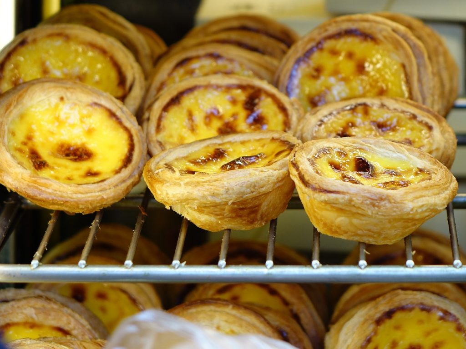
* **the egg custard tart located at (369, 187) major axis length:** 7.1 centimeters
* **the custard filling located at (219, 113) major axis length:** 7.0 centimeters
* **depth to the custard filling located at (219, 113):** 47.4 centimeters
